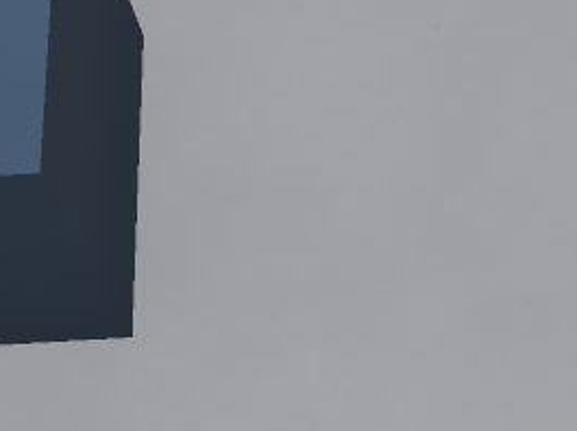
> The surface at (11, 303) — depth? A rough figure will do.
I'd say 0.31 m.
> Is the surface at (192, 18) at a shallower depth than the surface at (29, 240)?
No
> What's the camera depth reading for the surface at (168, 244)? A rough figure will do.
Approximately 0.33 m.
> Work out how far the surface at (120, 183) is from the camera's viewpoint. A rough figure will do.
0.33 m from the camera.
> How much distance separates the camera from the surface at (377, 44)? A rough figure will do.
About 0.35 m.
